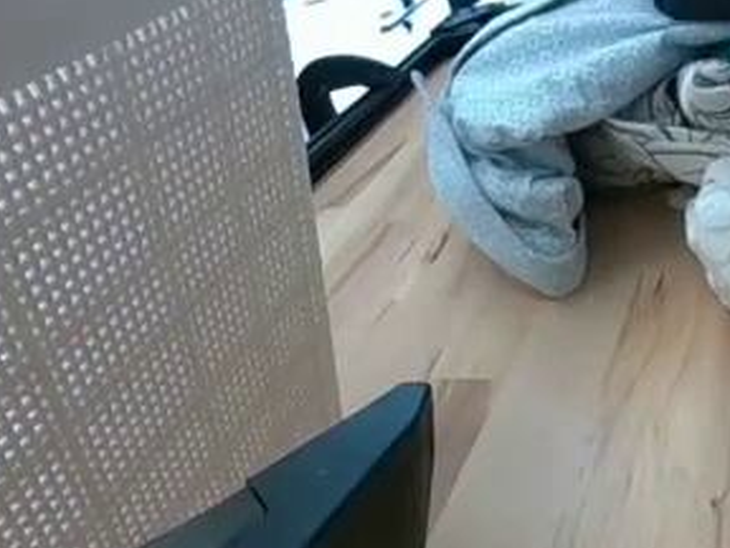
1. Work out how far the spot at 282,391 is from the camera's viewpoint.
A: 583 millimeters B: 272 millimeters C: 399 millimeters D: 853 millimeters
B: 272 millimeters
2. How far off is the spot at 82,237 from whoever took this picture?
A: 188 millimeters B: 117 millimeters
A: 188 millimeters
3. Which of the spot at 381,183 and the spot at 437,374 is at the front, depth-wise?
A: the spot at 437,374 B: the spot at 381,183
A: the spot at 437,374
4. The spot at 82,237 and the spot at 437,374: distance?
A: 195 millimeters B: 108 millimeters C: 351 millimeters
A: 195 millimeters
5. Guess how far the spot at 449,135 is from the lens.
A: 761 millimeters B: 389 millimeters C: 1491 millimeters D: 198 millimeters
B: 389 millimeters
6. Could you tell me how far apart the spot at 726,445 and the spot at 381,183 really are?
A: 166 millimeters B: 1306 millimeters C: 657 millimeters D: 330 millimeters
D: 330 millimeters
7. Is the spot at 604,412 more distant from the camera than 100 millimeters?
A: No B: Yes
B: Yes
